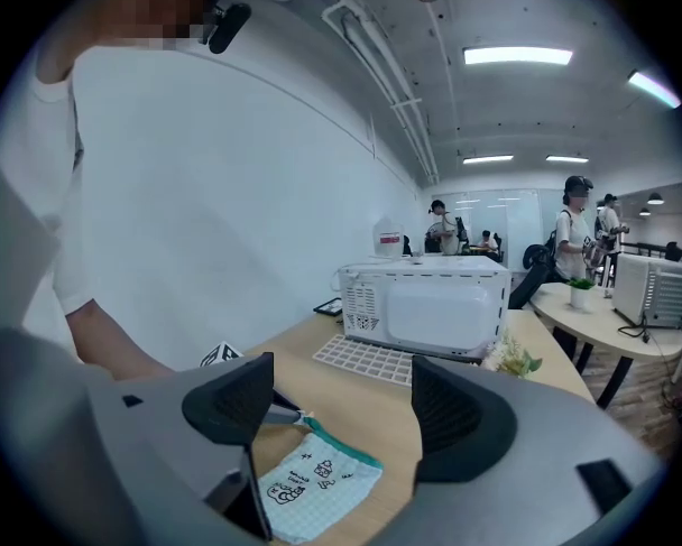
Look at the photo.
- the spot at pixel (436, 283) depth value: 0.37 meters
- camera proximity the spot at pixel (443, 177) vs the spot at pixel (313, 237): the spot at pixel (313, 237)
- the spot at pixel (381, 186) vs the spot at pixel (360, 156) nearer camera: the spot at pixel (360, 156)
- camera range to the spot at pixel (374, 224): 1.79 meters
